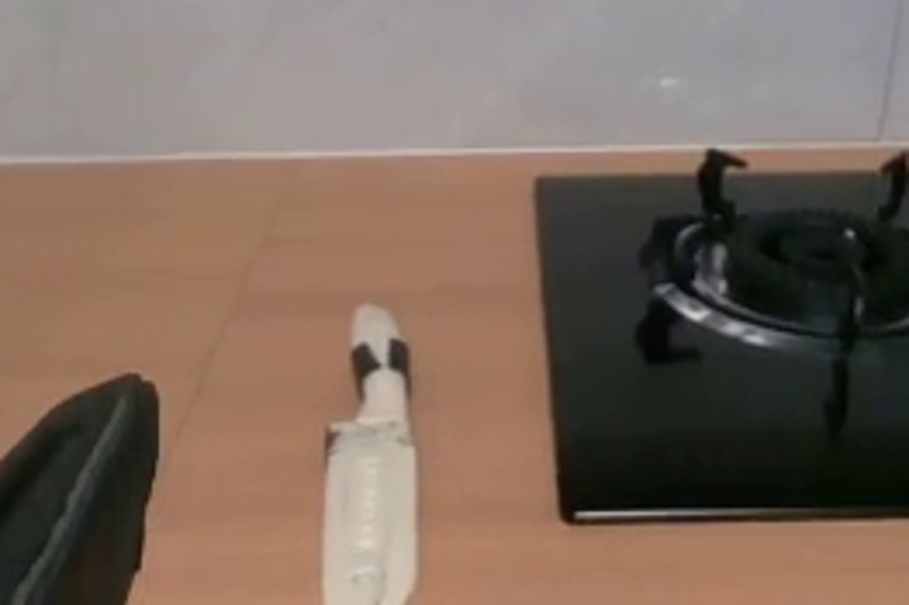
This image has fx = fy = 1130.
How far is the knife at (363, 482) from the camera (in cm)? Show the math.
Physical size ≈ 4.2 cm
Edges: (326, 482), (416, 482)
Size in pixels = 416 - 326 = 90 px
Distance = focal length * physical size / size in pixels = 1130 * 4.2 / 90 = 52.7 cm
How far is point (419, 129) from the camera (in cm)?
94.0
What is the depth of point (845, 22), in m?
0.90
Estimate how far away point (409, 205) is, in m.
0.82
